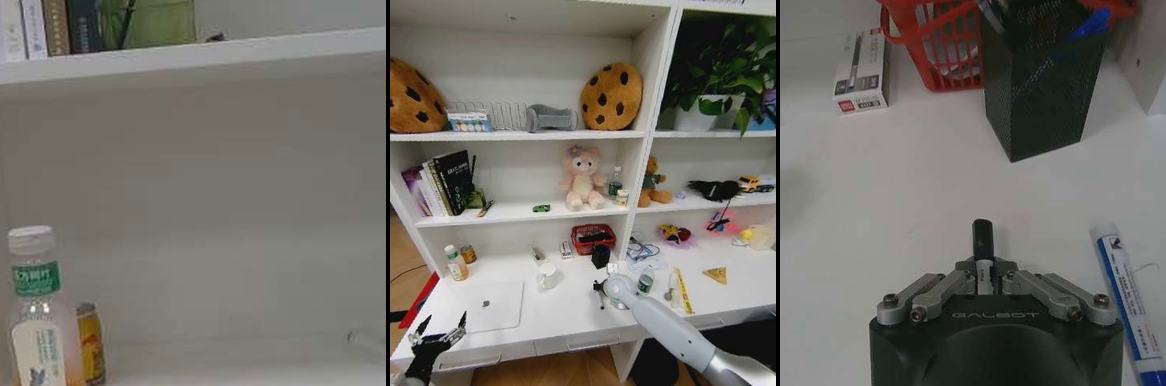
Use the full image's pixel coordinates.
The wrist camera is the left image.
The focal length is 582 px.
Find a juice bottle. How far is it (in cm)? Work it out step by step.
Pixel: (46, 363)
Endpoints: (10, 342), (76, 333)
Size in the image = √((76 − 10)² + (342 − 333)²) = 67 px
True size ≈ 5.8 cm
Depth = focal length × true size ÷ size in the image = 582 × 5.8 ÷ 67 = 50.4 cm
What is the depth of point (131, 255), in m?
0.756
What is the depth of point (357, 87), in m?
0.692
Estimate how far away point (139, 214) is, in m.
0.742
